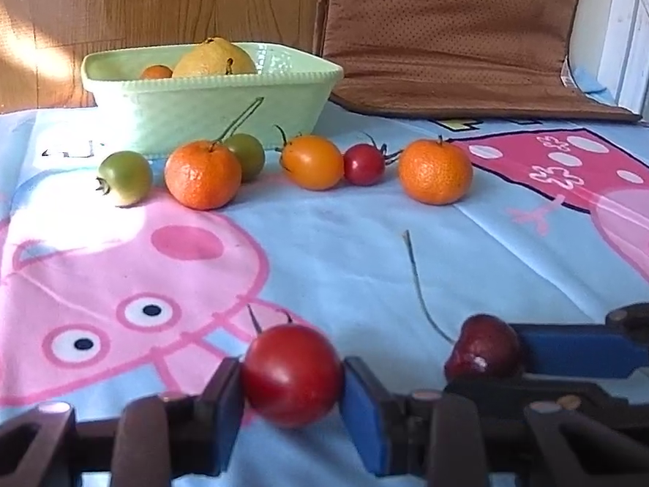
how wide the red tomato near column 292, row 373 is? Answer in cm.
2.8 cm or so.
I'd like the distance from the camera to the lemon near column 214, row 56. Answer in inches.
It's 15.3 in away.
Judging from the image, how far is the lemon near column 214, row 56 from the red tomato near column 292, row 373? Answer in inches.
They're about 12.2 in apart.
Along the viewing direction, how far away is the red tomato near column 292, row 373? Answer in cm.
Roughly 13.9 cm from the viewpoint.
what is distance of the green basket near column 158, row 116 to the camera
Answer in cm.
Its depth is about 32.0 cm.
